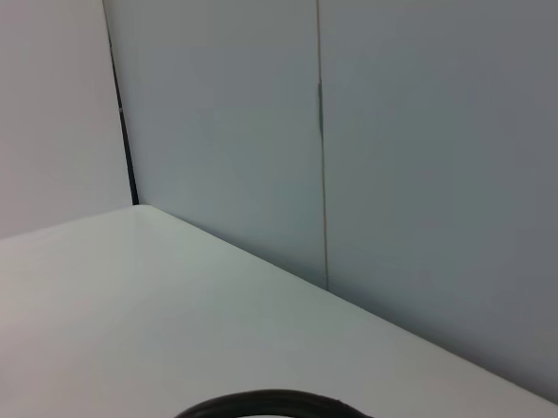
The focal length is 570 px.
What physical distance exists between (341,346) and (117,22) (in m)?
0.535

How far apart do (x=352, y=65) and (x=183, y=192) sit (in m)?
0.355

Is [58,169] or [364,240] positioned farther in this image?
[58,169]

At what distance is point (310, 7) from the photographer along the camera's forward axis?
1.675 ft

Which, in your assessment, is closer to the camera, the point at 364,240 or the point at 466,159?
the point at 466,159

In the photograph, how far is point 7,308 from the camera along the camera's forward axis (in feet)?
1.885

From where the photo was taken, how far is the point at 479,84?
1.341 ft

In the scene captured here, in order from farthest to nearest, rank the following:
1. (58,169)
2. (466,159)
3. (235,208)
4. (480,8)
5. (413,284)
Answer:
1. (58,169)
2. (235,208)
3. (413,284)
4. (466,159)
5. (480,8)

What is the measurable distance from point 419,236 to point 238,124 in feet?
0.827

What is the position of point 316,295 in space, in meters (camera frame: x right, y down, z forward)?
(0.037, 0.087, 0.570)

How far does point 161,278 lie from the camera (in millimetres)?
624

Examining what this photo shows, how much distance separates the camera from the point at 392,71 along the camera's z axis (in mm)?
463

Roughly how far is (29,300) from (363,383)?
357 millimetres

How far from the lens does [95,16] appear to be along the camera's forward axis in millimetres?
765

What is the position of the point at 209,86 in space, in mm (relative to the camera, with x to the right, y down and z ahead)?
(-80, -141, 660)

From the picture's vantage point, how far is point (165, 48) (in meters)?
0.706

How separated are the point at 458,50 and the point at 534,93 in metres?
0.064

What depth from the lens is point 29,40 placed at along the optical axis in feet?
2.366

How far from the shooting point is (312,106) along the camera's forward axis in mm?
543

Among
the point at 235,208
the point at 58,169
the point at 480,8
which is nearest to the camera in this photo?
the point at 480,8

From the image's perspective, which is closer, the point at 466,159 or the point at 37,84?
the point at 466,159

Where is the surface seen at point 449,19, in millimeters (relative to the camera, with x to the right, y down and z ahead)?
(122, -135, 413)

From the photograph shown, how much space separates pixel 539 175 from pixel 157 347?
13.05 inches
